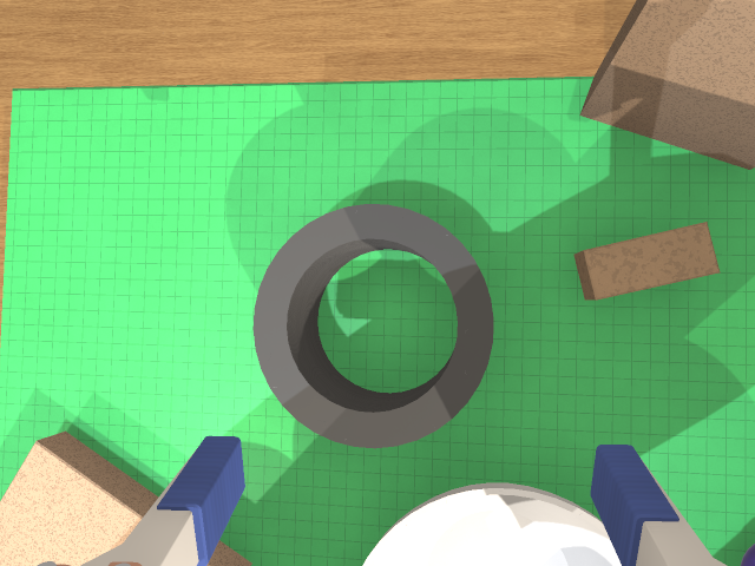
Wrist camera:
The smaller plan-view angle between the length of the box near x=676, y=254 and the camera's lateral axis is 13 deg.
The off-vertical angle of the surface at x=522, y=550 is 90 deg.
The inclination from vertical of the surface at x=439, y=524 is 38 deg.
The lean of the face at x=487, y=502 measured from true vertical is 37 deg.
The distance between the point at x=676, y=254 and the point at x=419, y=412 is 5.4 in.
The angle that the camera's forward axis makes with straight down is 10 deg.
